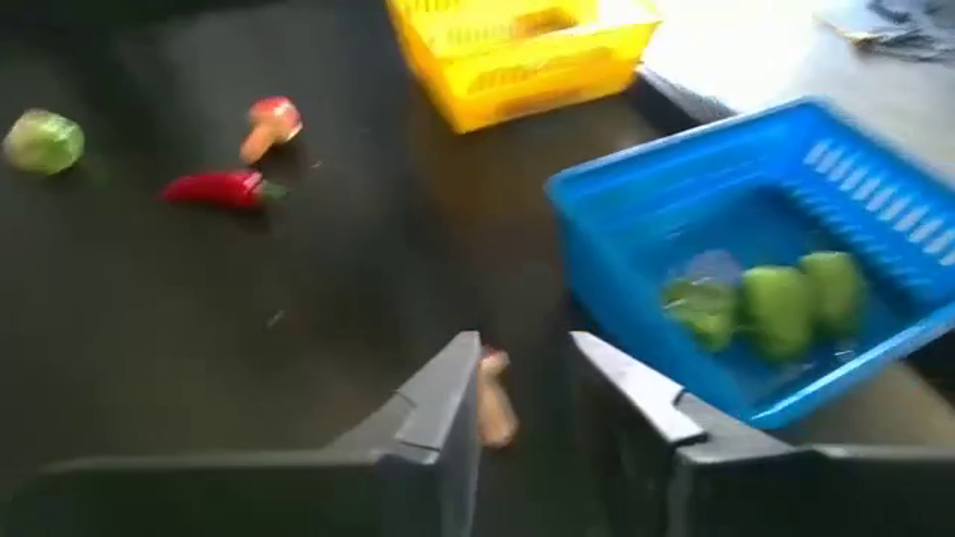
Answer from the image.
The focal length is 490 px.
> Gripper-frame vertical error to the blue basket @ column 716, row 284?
Down 0.023 metres
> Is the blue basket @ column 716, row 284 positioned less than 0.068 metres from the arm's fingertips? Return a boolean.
False
